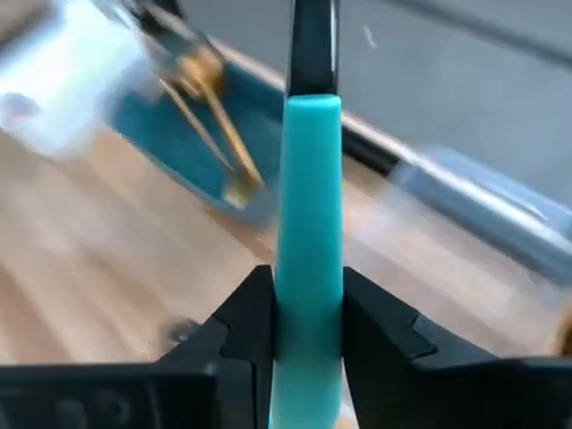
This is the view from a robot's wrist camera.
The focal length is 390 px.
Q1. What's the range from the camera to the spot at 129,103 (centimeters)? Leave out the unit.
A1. 38.9

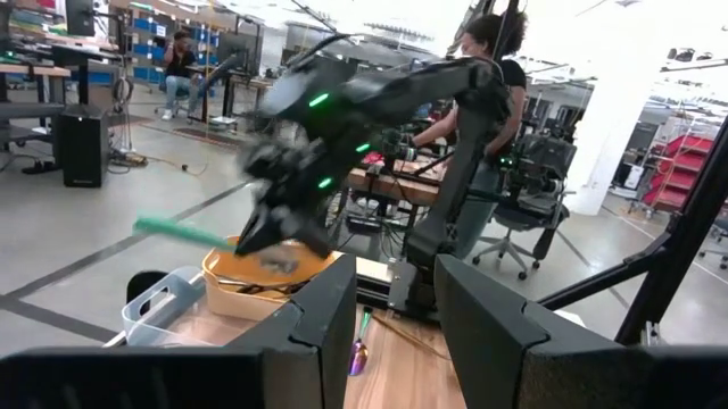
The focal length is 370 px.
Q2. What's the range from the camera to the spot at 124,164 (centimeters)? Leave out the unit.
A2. 365.4

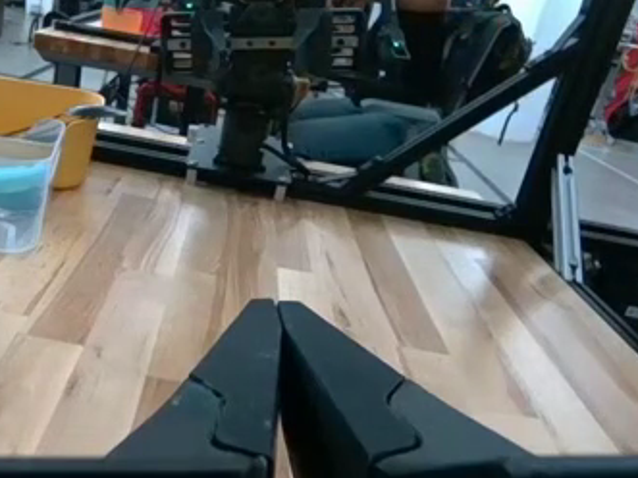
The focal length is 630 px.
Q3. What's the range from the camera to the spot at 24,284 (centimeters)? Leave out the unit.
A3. 43.9

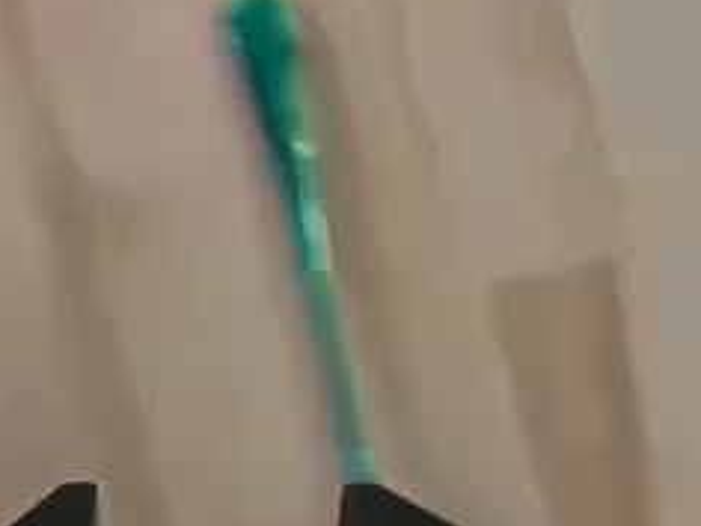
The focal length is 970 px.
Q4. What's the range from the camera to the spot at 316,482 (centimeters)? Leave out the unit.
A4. 20.9

